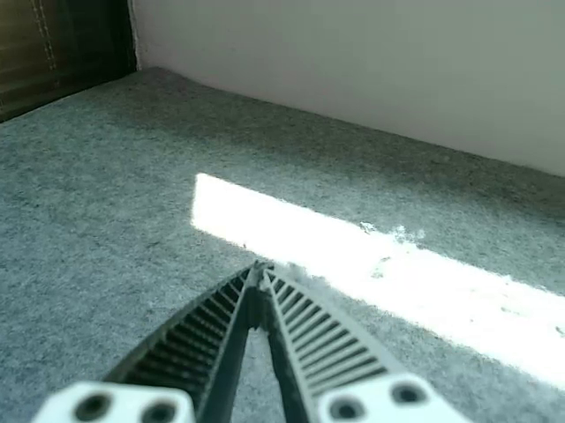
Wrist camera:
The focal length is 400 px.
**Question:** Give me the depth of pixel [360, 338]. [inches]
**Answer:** 3.6 in, roughly.

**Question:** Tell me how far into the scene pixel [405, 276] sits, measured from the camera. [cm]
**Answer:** It's about 28.6 cm away.

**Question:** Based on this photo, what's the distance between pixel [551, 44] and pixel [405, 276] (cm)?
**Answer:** roughly 25.5 cm

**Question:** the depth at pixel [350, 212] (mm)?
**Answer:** Pixel [350, 212] sits about 340 mm away.

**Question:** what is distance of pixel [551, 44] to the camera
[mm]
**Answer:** I'd say 352 mm.

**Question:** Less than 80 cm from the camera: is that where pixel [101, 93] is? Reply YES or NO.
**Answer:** YES

